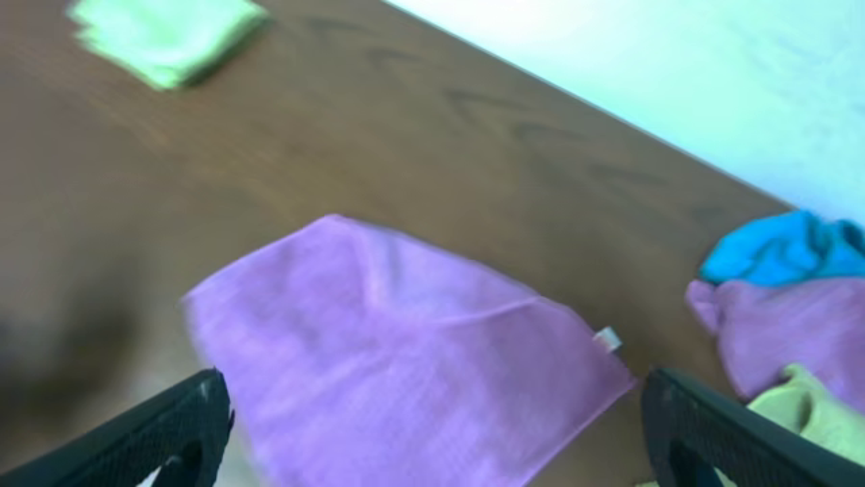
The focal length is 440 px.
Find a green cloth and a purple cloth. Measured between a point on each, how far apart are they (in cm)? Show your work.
Green cloth: pixel (798, 405), depth ≈ 39.9 cm
Purple cloth: pixel (419, 376), depth ≈ 38.5 cm
Difference in the image plane ≈ 34.9 cm
Depth difference = 39.9 - 38.5 = 1.4 cm
Straight-line distance = √(difference in the image plane² + depth difference²) = √(34.9² + 1.4²) = 34.9 cm
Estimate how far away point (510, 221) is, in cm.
47.6
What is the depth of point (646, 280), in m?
0.474
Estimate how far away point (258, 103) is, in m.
0.485
